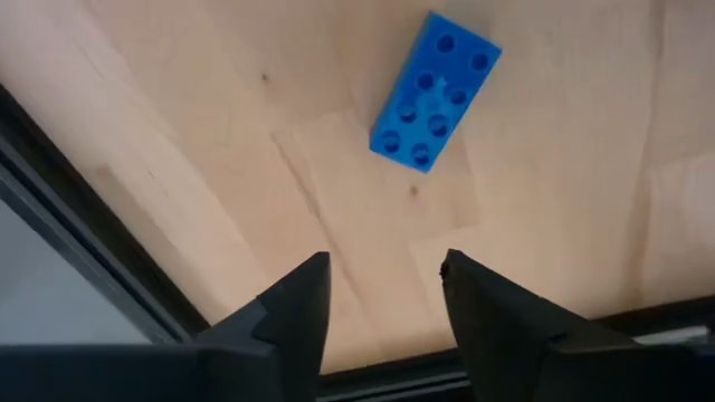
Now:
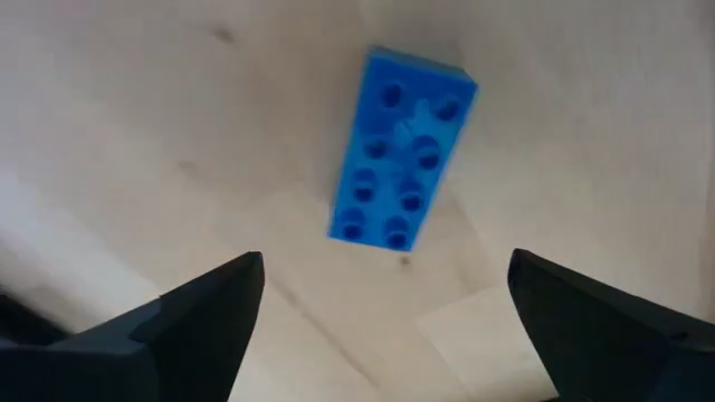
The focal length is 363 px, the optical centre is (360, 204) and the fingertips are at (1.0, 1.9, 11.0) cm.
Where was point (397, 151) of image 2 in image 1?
[439, 86]
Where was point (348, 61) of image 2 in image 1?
[410, 17]
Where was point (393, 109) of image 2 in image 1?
[442, 56]
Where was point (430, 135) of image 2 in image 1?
[463, 81]
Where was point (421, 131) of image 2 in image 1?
[457, 77]
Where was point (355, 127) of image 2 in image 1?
[408, 65]
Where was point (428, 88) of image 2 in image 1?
[469, 45]
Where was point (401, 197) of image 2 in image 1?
[432, 124]
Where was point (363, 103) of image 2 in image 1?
[419, 49]
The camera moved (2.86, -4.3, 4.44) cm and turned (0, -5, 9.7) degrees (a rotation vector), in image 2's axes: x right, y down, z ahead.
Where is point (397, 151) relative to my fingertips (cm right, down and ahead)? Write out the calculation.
In image 1: (439, 86)
Lens distortion: small
With the camera's turn undone = (439, 86) rotated by (0, 5, -9.7) degrees = (451, 69)
Parallax in y = 69 - 151 = -82 px
Pixels from centre = 69 - 204 = -135 px
Depth = (focal length * move down - pixels from centre * move ahead) / parallax = (363 * (-4.3) - (-135) * 4.44) / (-82) = (-1560.9 - (-599.4)) / (-82) = -961.5 / (-82) = 11.7 cm
Right of the camera = (x - centre x) * depth / focal length = (397 - 360) * 11.7 / 363 = 1.2 cm
Down from the camera = (y - centre y) * depth / focal length = (151 - 204) * 11.7 / 363 = -1.7 cm
Offset = (right, down, depth) - fingertips = (1.2, -1.7, 11.7) - (1.0, 1.9, 11.0) = (0.2, -3.6, 0.7) cm
If I closed now, would that point be between the fingertips? no
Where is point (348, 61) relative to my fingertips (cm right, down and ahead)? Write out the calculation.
In image 1: (410, 17)
Lens distortion: small
With the camera's turn undone = (410, 17) rotated by (0, 5, -9.7) degrees = (410, 6)
Parallax in x = 410 - 348 = 62 px
Pixels from centre = 410 - 360 = 50 px
Depth = (focal length * move right - pixels from centre * move ahead) / parallax = (363 * 2.86 - 50 * 4.44) / 62 = (1038.18 - 222) / 62 = 816.18 / 62 = 13.2 cm
Right of the camera = (x - centre x) * depth / focal length = (348 - 360) * 13.2 / 363 = -0.4 cm
Down from the camera = (y - centre y) * depth / focal length = (61 - 204) * 13.2 / 363 = -5.2 cm
Offset = (right, down, depth) - fingertips = (-0.4, -5.2, 13.2) - (1.0, 1.9, 11.0) = (-1.4, -7.1, 2.2) cm
If I closed now, would that point be between the fingertips? no
